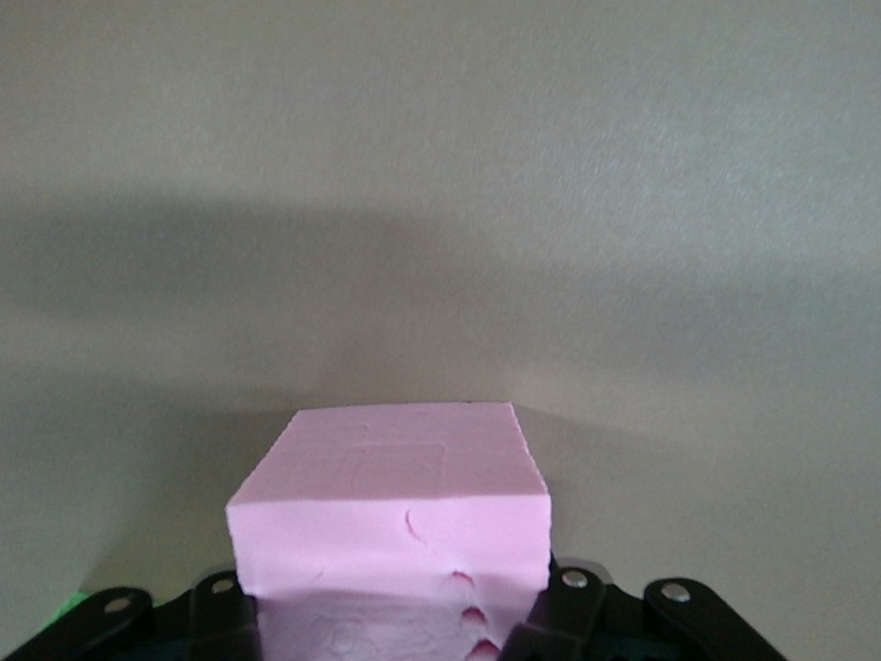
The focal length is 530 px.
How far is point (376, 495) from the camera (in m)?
0.100
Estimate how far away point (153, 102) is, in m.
0.142
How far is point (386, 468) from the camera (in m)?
0.111
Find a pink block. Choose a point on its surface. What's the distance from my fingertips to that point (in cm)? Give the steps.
Where the fingertips would meet: at (408, 526), depth ≈ 16.4 cm
Pink block: at (390, 526), depth ≈ 9.9 cm
Ahead = object depth - fingertip depth = 9.9 - 16.4 = -6.5 cm
Right of the fingertips ≈ 0.1 cm
Down from the fingertips ≈ -2.4 cm
Distance = √(ahead² + right² + down²) = √((-6.5)² + 0.1² + (-2.4)²) = 6.9 cm
